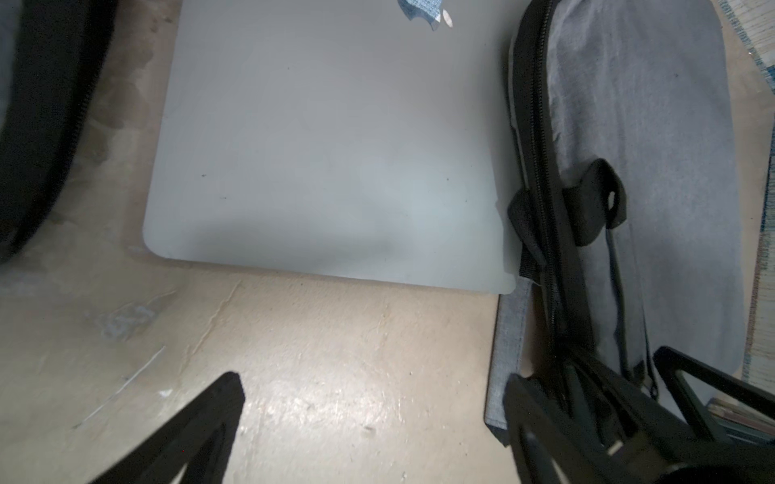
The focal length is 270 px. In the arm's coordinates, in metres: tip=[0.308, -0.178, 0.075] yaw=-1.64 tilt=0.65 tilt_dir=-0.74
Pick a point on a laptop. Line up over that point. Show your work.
Laptop: at (327, 146)
Where the gripper would land: (334, 338)
Offset right in the image ≈ -0.008 m
Offset up in the image ≈ 0.093 m
Image right, in the arm's axes = (cos(yaw), sin(yaw)) = (cos(-1.64), sin(-1.64)) = (-0.069, -0.998)
Image up, in the arm's axes = (-sin(yaw), cos(yaw)) = (0.998, -0.069)
Move = offset right × image right + offset up × image up = -0.008 × (-0.069, -0.998) + 0.093 × (0.998, -0.069) = (0.093, 0.002) m
Goal = tip + move = (0.308, -0.178) + (0.093, 0.002) = (0.401, -0.176) m
Length of the move = √(0.093² + 0.002²) = 0.093 m
Lined up before moving (within 0.02 m)? 0.093 ≥ 0.02, so no
